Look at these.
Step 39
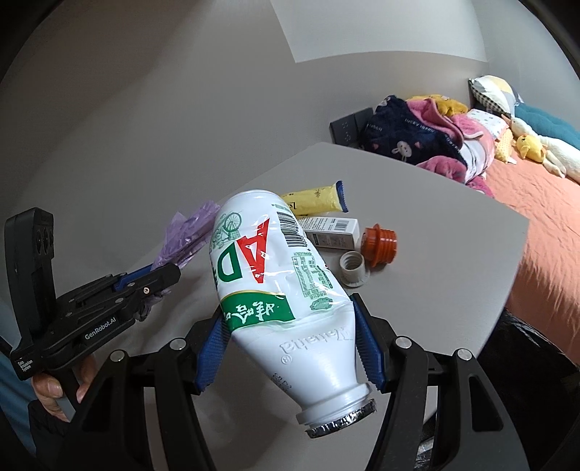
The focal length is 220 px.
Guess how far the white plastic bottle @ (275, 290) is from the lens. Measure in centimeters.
10

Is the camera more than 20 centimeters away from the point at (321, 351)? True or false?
False

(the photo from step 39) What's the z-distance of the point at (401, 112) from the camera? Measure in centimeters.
45

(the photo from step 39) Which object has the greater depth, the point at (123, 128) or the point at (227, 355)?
point at (123, 128)

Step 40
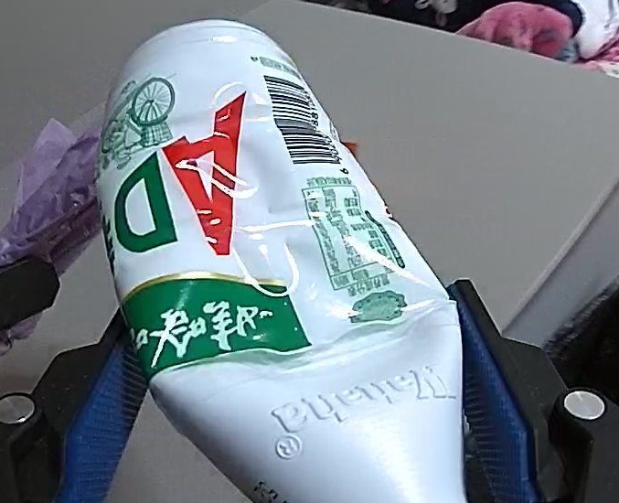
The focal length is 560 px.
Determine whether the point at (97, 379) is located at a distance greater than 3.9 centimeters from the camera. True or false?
True

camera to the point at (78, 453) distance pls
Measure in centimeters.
8

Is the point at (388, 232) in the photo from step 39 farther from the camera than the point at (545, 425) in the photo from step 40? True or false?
True

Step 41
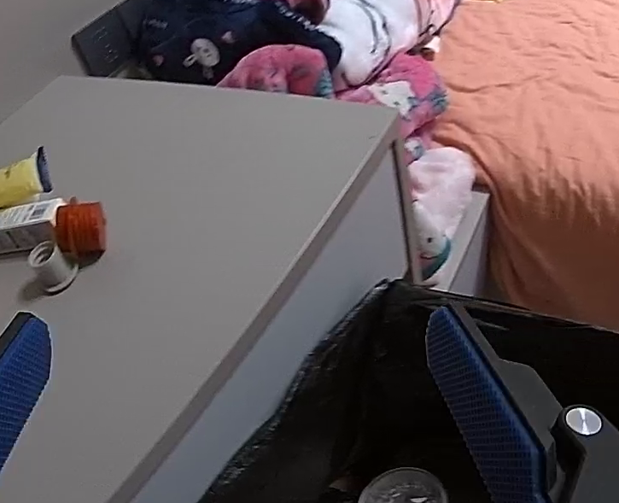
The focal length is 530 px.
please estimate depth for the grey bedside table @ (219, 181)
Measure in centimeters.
38

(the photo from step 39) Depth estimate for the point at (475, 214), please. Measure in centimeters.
22

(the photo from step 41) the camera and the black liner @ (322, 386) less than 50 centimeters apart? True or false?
True

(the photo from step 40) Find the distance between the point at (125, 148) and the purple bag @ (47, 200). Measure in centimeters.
8

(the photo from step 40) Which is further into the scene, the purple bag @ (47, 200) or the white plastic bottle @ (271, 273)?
purple bag

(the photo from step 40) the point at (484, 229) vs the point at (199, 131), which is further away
point at (484, 229)

